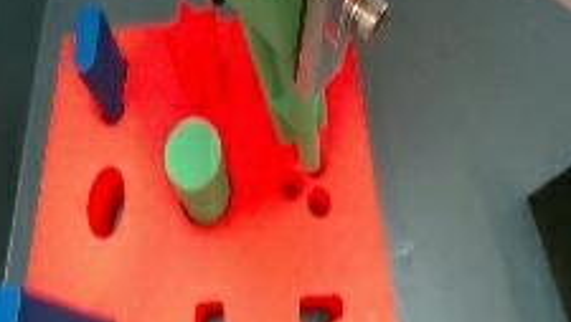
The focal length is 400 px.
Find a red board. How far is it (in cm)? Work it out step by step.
Position in the image: (288, 242)
Edges: (36, 225), (381, 225)
Span in pixels = 381 − 36 = 345 px
Physical span ≈ 22.9 cm
Distance = focal length × physical span ÷ span in pixels = 400 × 22.9 ÷ 345 = 26.6 cm
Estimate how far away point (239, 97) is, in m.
0.29
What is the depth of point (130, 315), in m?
0.24
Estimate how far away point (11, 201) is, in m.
0.33
